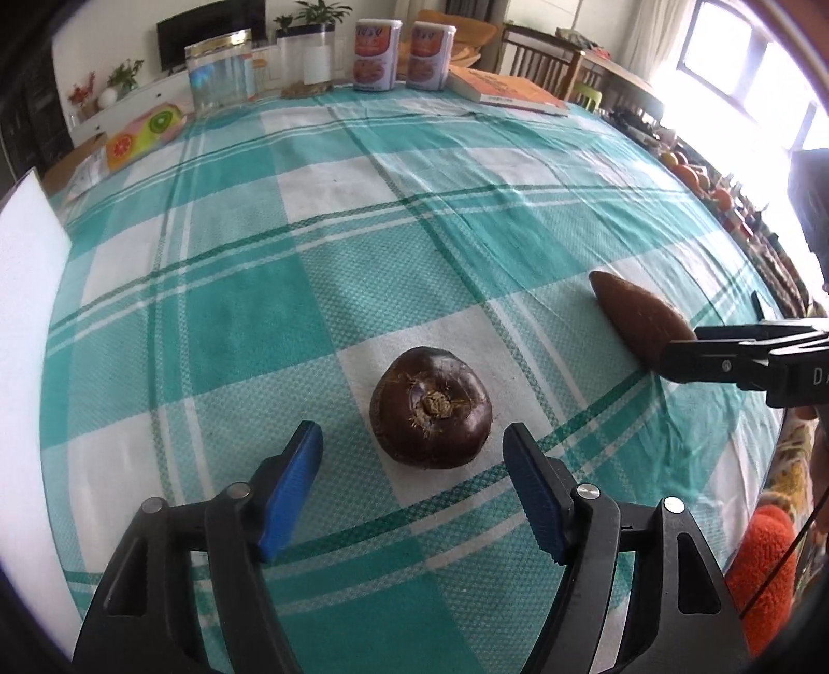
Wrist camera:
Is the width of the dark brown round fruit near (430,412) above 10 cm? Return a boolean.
false
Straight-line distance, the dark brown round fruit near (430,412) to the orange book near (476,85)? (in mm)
Straight line: 495 mm.
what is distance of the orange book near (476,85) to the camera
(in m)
I'd estimate 0.362 m.
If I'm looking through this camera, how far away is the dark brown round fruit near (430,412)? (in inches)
Maybe 4.2 in.
